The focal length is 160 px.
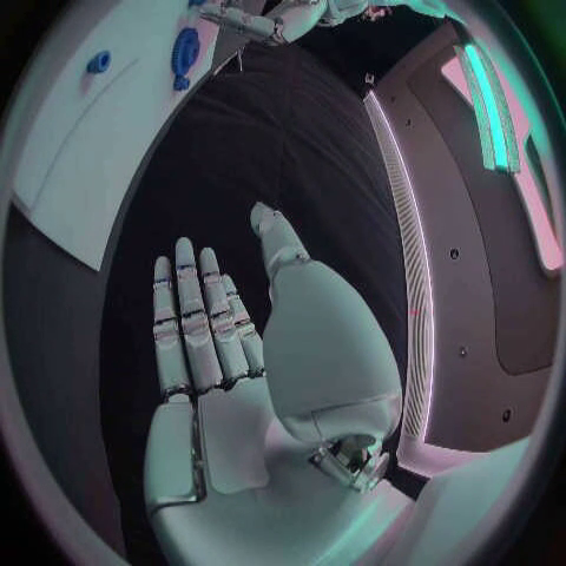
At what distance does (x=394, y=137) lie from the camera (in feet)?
4.320

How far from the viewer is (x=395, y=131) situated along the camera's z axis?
1304mm

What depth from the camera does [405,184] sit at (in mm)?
1260

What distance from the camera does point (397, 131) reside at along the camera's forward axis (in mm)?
1285
